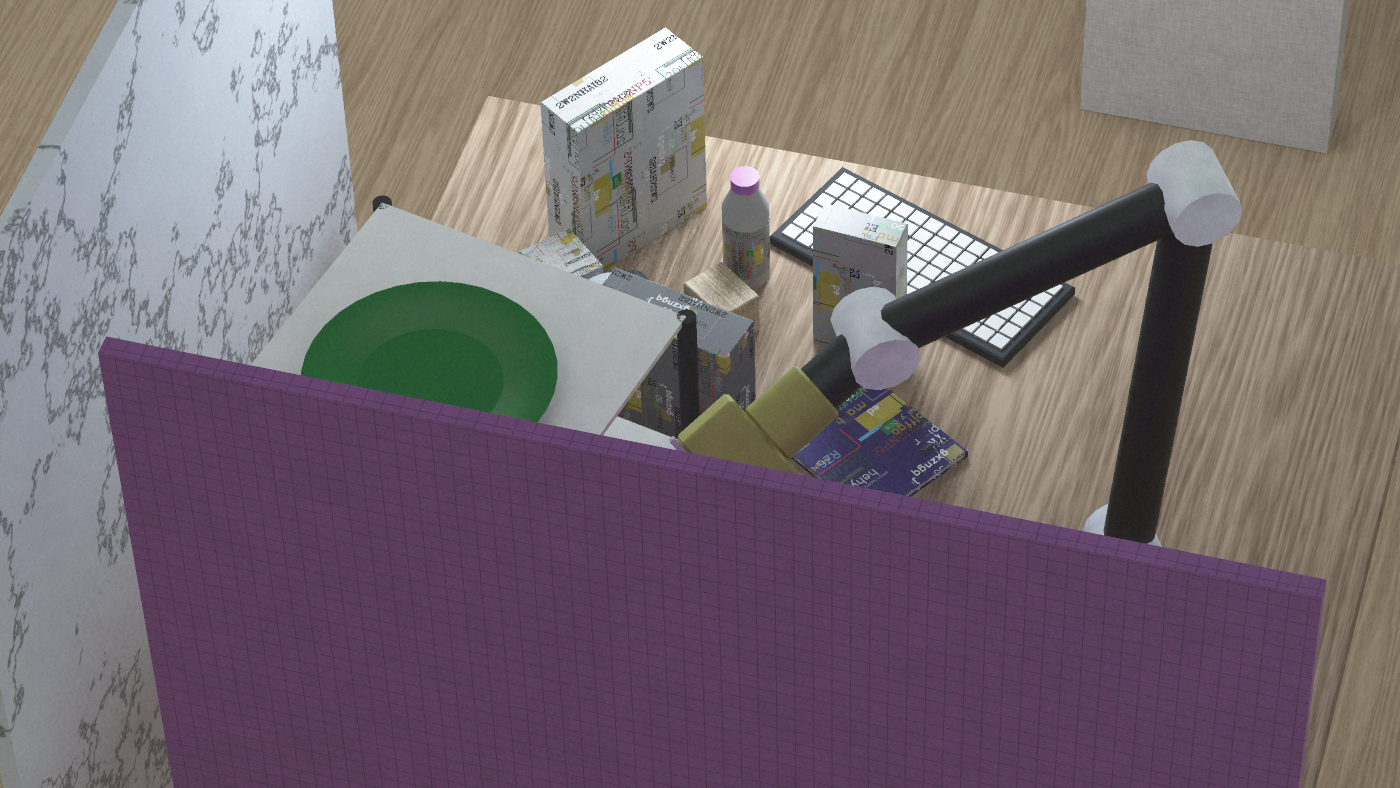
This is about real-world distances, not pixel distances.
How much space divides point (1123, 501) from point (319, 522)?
79.2 centimetres

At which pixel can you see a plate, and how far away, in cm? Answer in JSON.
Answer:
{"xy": [440, 349], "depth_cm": 421.8}

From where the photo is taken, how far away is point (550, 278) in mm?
4282

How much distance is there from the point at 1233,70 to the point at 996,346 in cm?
137.0

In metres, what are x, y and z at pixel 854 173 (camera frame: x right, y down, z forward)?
(0.165, -0.235, 4.864)

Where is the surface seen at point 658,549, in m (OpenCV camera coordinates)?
(-0.036, 0.133, 3.910)

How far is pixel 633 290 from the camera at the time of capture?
14.718ft

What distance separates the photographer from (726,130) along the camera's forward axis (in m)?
6.07

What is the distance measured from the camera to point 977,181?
5.99 metres

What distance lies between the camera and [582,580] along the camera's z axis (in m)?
3.97

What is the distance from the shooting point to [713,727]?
4072 mm

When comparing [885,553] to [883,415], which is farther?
[883,415]

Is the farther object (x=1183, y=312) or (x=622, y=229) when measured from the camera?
(x=622, y=229)

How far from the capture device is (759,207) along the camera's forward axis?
4697 mm

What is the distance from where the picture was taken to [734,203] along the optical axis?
4.69 metres

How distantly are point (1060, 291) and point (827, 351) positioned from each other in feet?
2.10

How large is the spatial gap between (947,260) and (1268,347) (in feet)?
1.14

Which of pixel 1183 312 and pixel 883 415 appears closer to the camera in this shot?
pixel 1183 312
